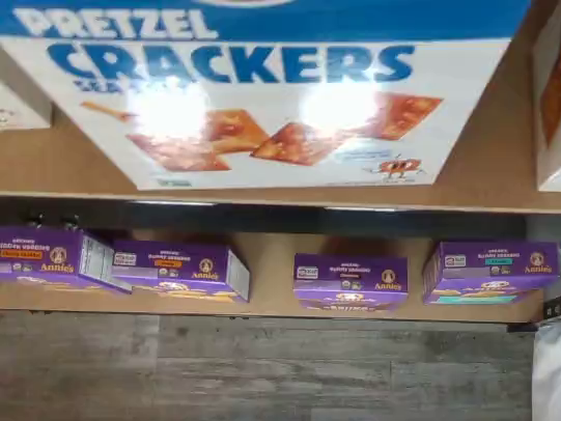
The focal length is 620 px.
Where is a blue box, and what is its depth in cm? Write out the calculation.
Pixel: (269, 83)
Edges: (48, 94), (480, 94)
Size in pixels = 480 - 48 = 432 px
Physical size: about 14.0 cm
Distance = focal length * physical size / size in pixels = 620 * 14.0 / 432 = 20.1 cm
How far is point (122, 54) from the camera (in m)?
0.18
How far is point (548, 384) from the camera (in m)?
0.94
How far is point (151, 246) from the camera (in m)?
0.76
